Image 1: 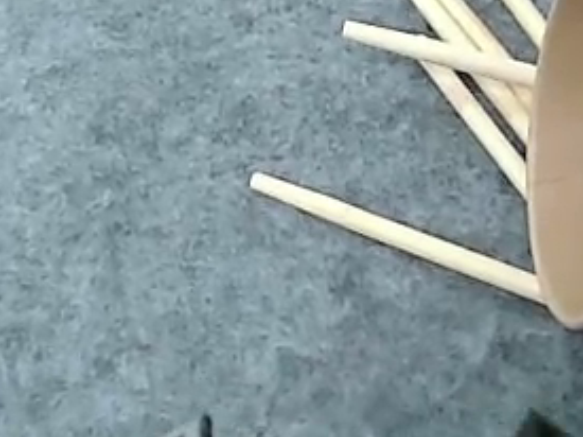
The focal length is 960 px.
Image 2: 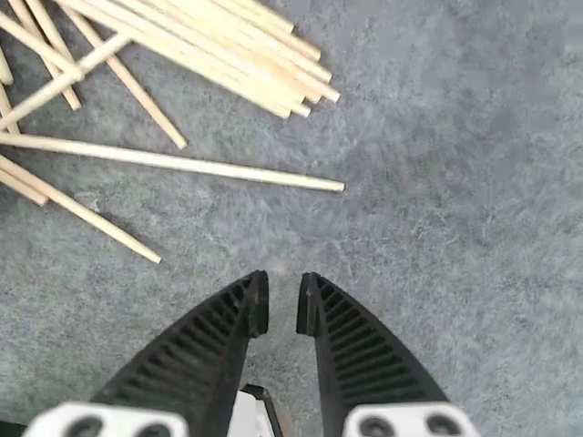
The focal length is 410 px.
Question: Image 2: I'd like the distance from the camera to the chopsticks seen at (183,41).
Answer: ~21.0 cm.

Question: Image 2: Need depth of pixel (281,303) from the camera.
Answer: ~23.9 cm.

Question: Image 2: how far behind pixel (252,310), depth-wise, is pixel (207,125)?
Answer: ~10.3 cm.

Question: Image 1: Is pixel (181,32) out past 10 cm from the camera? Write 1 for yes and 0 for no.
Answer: 1

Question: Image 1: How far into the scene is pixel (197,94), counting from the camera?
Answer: ~25.7 cm.

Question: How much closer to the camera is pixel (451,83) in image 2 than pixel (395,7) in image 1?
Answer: 3.9 cm.

